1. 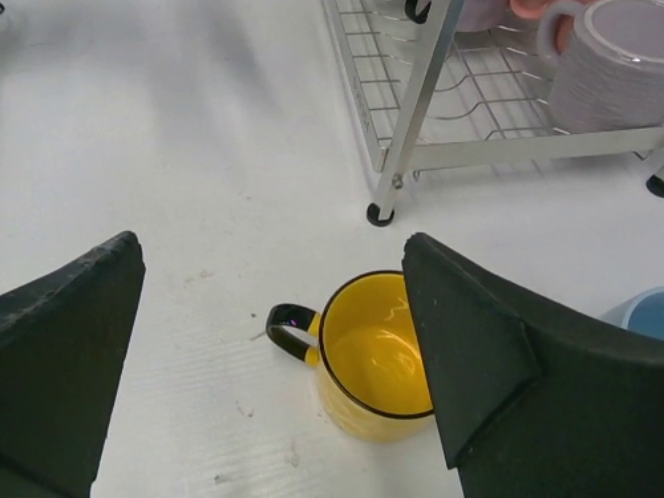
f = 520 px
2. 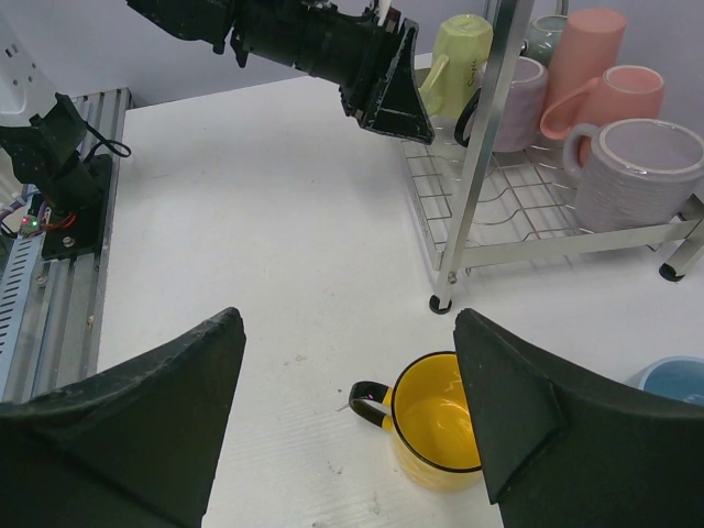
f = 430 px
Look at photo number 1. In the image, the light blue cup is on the right.
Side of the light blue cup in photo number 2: right.
